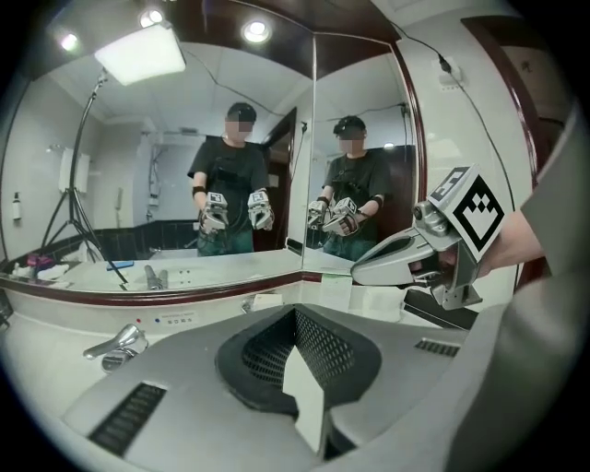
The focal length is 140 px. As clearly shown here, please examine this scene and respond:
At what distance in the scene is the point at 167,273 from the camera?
0.393 meters

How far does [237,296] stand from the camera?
1.075ft

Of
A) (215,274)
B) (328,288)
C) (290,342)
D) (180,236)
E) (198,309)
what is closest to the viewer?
(290,342)

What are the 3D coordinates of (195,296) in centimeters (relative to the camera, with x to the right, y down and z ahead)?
(-22.9, 14.8, 27.4)

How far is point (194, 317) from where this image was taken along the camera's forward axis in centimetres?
27.7

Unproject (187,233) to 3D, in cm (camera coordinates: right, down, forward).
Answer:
(-172.3, -0.9, 196.1)

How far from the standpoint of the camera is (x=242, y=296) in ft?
1.100

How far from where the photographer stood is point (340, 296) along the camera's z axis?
0.383 m

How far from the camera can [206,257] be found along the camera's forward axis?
0.804m

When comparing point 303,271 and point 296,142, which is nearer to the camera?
point 303,271

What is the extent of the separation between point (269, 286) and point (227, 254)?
65.9 centimetres

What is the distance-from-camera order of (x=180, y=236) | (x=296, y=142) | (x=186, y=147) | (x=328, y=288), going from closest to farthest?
(x=328, y=288)
(x=296, y=142)
(x=186, y=147)
(x=180, y=236)

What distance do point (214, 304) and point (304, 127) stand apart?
104.4cm

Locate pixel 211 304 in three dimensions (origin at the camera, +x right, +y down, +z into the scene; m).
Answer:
(-0.203, 0.177, 0.297)

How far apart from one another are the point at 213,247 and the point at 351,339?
0.991 metres

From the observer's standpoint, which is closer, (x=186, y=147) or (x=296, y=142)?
(x=296, y=142)

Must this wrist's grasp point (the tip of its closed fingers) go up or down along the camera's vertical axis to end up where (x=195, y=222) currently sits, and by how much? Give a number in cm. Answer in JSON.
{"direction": "up", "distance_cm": 24.3}

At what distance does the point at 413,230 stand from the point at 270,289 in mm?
357

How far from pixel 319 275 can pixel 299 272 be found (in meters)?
0.064

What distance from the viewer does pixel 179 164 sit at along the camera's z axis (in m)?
1.616

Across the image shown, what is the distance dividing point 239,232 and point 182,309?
28.13 inches

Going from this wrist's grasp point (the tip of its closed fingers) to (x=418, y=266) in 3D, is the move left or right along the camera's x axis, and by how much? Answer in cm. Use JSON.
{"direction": "right", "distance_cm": 11.9}

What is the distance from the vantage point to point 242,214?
2.996 feet

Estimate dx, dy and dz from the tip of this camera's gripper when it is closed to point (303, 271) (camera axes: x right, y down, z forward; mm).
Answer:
(28, 66, 324)

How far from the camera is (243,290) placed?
1.102 ft

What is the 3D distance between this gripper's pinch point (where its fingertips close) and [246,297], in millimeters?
288

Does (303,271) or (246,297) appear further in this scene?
(303,271)
